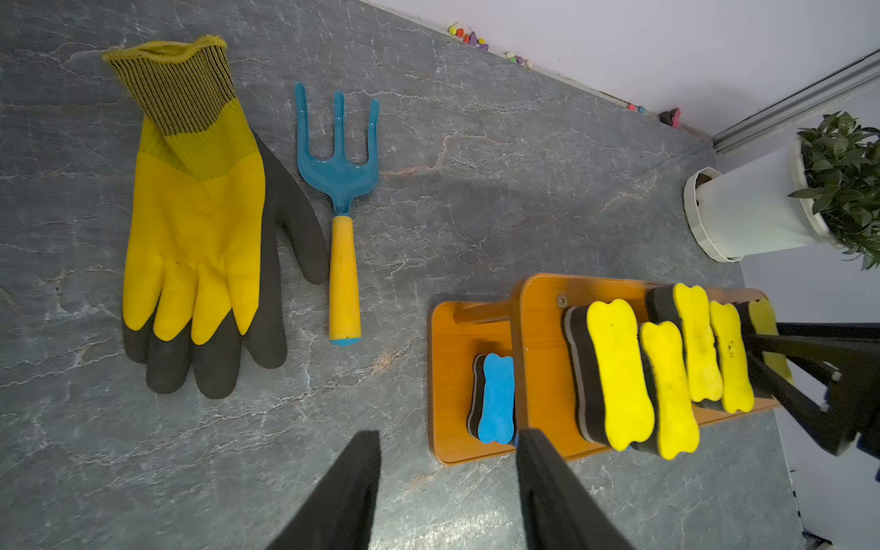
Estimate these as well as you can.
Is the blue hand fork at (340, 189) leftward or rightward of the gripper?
left
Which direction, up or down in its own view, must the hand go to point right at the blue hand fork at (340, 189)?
up
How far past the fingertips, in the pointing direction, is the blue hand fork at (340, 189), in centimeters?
around 21.2 centimetres
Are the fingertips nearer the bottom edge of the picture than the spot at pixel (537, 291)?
yes
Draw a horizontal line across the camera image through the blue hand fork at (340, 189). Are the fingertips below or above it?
below
